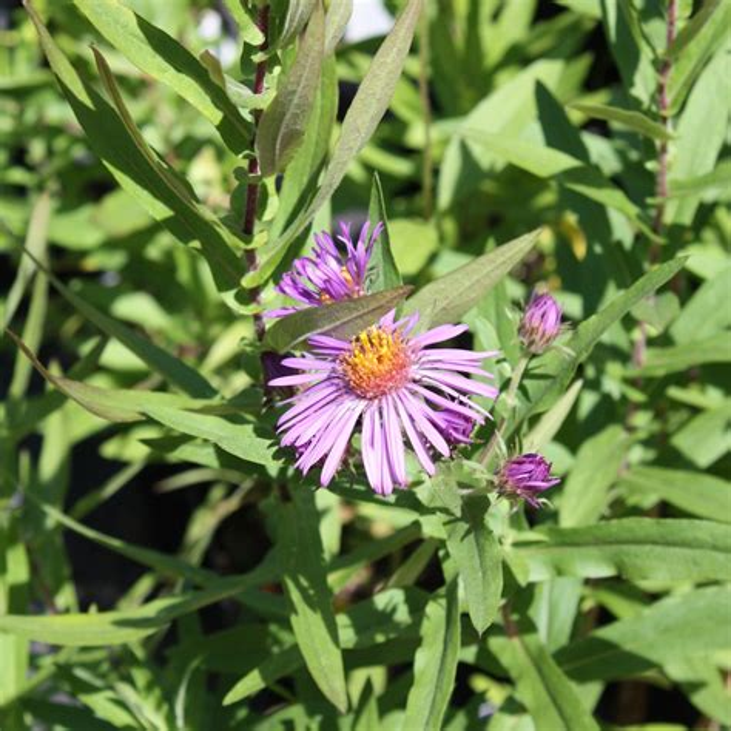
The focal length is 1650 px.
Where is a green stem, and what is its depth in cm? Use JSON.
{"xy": [509, 407], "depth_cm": 26.2}
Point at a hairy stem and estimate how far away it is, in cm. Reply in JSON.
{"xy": [255, 171], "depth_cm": 26.2}
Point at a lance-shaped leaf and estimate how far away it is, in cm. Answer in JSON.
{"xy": [312, 597], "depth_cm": 28.3}
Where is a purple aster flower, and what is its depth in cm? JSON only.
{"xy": [381, 398], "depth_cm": 25.1}
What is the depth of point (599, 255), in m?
0.347
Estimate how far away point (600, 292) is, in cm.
34.9
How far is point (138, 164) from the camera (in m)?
0.264
